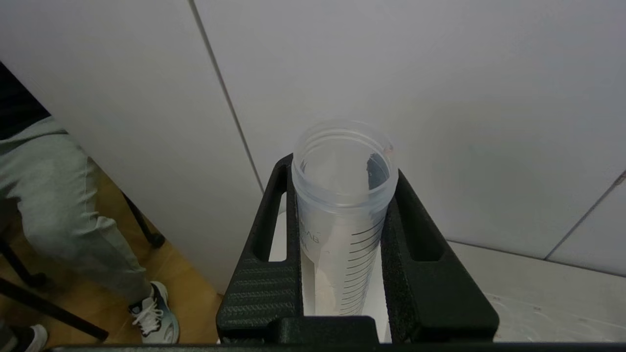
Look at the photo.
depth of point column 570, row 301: 37 centimeters.
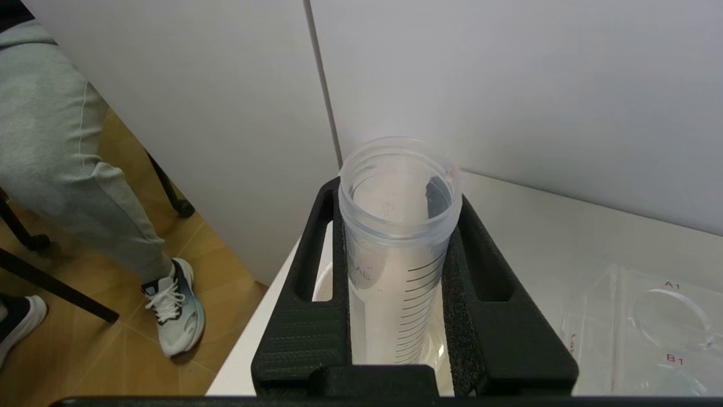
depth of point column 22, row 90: 74 centimeters.
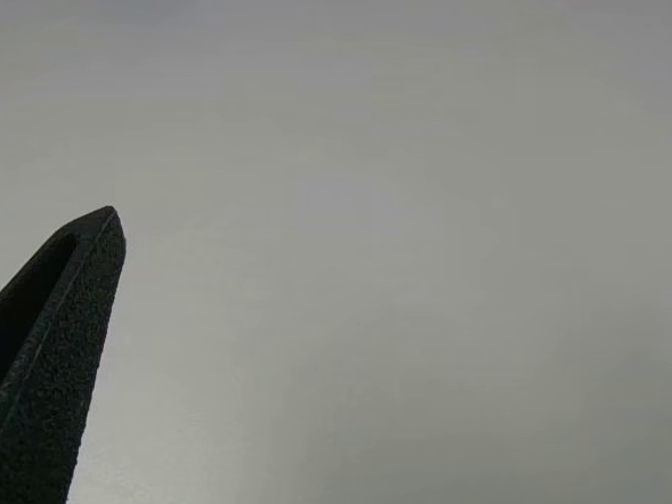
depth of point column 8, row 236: 30 centimeters.
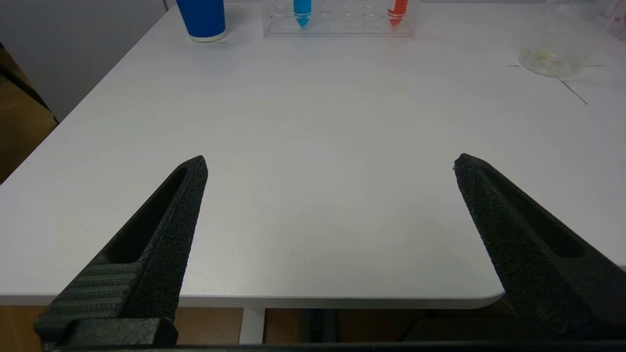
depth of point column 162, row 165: 30 centimeters.
